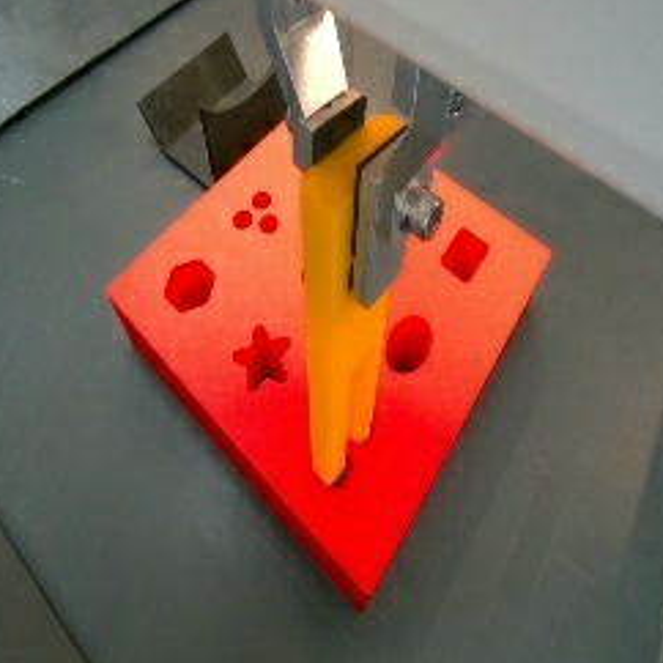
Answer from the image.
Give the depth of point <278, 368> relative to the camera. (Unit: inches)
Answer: Depth: 11.4 inches.
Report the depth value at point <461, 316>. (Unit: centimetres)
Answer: About 29.0 centimetres from the camera.
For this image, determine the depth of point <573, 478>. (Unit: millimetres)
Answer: Point <573, 478> sits about 296 millimetres away.
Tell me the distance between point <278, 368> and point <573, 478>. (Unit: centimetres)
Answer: The distance is about 21.1 centimetres.
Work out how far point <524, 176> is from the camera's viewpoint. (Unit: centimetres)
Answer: Roughly 42.3 centimetres.
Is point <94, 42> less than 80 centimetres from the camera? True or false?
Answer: True
